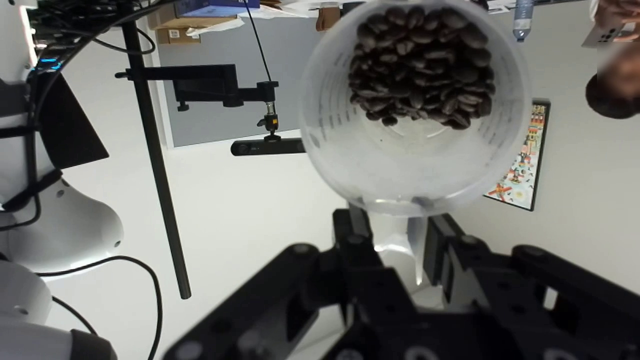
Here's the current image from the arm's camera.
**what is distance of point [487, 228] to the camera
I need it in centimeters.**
approximately 270.3 centimeters

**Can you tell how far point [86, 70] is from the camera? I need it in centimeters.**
approximately 147.6 centimeters

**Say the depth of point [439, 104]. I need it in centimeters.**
approximately 17.1 centimeters

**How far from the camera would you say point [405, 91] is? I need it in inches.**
approximately 6.8 inches

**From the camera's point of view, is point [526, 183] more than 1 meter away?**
yes

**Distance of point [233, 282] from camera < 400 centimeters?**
yes

